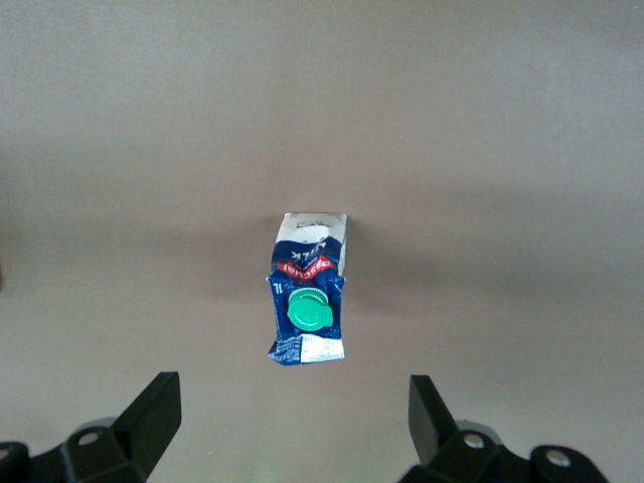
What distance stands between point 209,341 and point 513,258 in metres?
0.413

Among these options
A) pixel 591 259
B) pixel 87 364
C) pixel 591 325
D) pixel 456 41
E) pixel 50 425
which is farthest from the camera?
pixel 50 425

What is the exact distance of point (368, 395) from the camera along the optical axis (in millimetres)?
557

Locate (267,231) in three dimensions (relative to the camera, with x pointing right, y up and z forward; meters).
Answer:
(-0.070, 0.014, 0.479)

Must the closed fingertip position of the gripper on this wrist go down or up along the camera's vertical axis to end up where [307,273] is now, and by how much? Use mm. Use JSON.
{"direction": "up", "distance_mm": 35}

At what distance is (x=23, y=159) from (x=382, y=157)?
0.426 meters

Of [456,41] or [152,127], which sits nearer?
[456,41]

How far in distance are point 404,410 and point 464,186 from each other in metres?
0.331

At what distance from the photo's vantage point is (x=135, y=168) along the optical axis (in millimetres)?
458

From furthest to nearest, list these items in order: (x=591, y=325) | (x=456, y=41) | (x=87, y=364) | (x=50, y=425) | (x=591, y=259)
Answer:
1. (x=50, y=425)
2. (x=87, y=364)
3. (x=591, y=325)
4. (x=591, y=259)
5. (x=456, y=41)

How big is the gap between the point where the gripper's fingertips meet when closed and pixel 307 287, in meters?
0.139

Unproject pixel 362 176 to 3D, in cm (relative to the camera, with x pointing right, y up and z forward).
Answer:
(4.4, 7.7, 45.2)

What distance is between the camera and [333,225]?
1.314 ft

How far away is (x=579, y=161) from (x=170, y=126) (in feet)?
1.523

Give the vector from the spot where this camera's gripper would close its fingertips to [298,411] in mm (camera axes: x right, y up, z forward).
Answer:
(-28, -188, 408)

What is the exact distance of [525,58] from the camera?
403 mm

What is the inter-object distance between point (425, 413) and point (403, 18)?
395 mm

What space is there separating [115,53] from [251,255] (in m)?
0.268

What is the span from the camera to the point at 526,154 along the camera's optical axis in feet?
1.428

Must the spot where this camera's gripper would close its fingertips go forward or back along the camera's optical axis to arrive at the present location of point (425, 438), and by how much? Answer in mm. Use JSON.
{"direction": "back", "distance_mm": 37}

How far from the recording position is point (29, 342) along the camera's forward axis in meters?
0.550

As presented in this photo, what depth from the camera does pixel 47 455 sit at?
0.342 ft

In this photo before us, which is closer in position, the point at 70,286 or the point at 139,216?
the point at 139,216

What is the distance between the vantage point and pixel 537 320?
1.657 ft

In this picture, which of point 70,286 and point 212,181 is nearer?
point 212,181

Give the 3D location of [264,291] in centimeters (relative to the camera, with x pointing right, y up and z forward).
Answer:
(-7.8, -6.3, 50.7)

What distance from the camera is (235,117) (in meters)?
0.435
